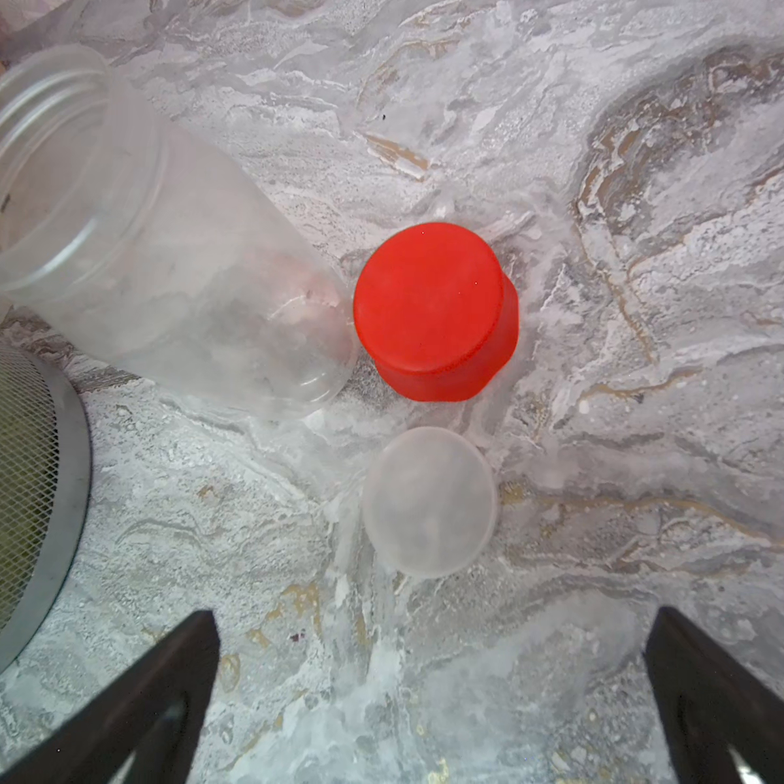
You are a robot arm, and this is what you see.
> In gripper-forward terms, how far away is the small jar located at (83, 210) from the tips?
Close to 4 centimetres.
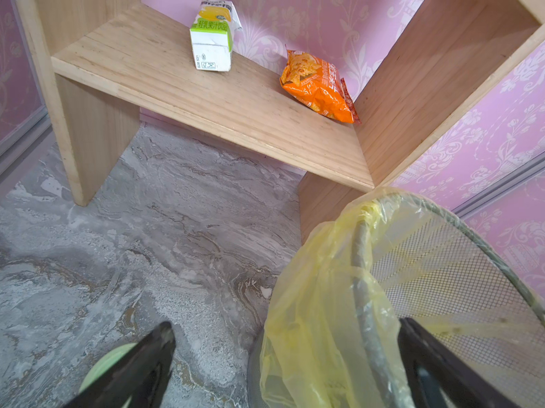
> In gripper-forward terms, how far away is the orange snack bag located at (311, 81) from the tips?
Close to 32 centimetres.
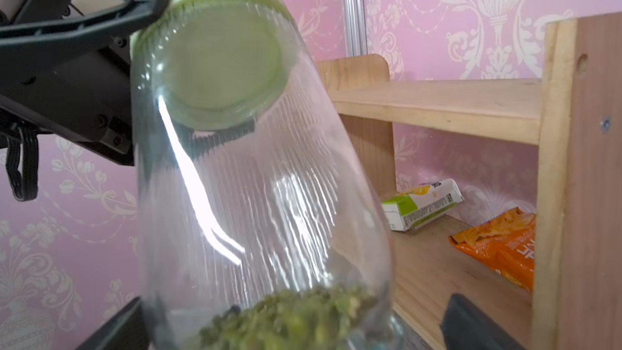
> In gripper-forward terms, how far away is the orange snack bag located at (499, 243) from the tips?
Close to 21 centimetres.
